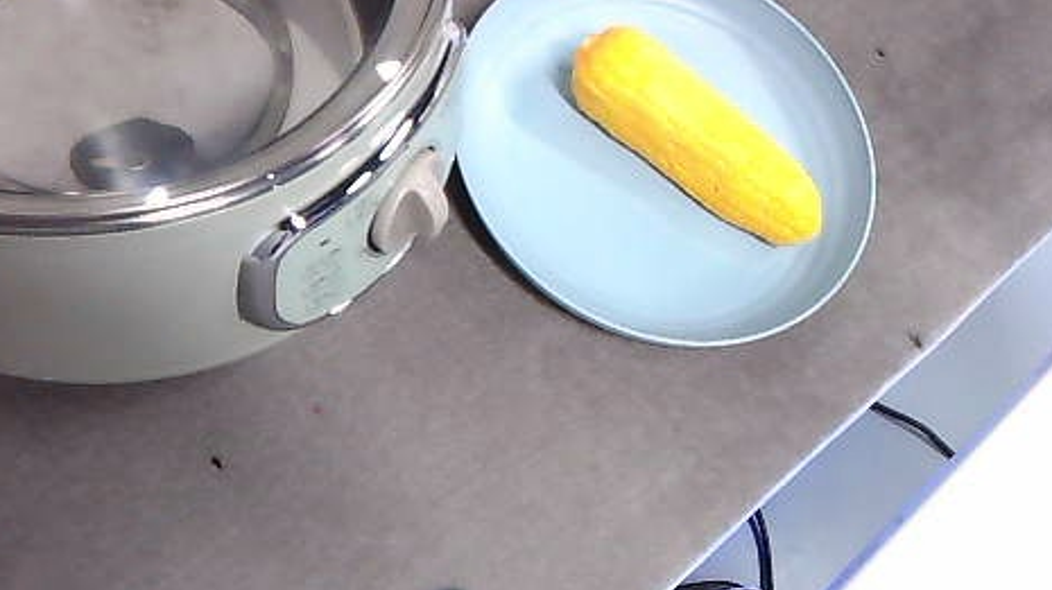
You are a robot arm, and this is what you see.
<question>Setting something down next to the corn @ <636, 87> but not between the corn @ <636, 87> and the lid @ <78, 50>, which side of the corn @ <636, 87> should it go, left or right?</question>
<answer>right</answer>
<question>To widen the gap between the corn @ <636, 87> and the lid @ <78, 50> by moving only the corn @ <636, 87>, should it be shoved right or left in the image?</question>
<answer>right</answer>
